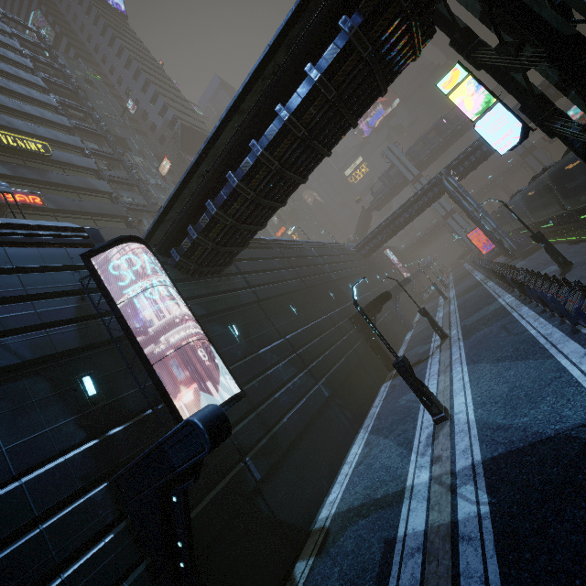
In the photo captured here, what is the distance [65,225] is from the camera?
35.1ft

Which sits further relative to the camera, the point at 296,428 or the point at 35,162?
the point at 35,162

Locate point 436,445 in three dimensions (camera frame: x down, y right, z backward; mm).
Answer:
(4748, 4463, -9125)

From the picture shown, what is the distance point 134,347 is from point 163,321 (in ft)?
6.26

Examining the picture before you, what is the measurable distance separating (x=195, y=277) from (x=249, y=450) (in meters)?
7.40

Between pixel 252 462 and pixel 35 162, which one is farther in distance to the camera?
pixel 35 162

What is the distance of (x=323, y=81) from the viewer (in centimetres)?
841

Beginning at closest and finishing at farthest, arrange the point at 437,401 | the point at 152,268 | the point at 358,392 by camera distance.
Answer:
the point at 437,401 → the point at 152,268 → the point at 358,392

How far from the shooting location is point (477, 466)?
23.6 ft

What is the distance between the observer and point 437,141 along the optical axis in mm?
53812

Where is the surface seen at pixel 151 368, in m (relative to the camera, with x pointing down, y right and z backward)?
(2.19, -4.11, -8.51)

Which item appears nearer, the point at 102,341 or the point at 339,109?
the point at 102,341

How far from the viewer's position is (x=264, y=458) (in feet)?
32.1

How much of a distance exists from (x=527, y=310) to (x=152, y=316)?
666 inches

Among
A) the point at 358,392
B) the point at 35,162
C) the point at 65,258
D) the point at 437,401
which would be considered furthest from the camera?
the point at 35,162

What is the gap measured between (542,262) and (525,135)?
16816 millimetres

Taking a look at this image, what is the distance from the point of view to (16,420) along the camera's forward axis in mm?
6363

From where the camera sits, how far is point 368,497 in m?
9.04

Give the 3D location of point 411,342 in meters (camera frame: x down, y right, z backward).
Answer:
(4.41, 10.48, -25.91)

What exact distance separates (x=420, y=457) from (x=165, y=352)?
8.91 m

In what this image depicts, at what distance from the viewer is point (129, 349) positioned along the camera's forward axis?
9117 mm

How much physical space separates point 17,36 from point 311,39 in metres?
48.9

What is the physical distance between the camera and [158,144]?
1935 inches
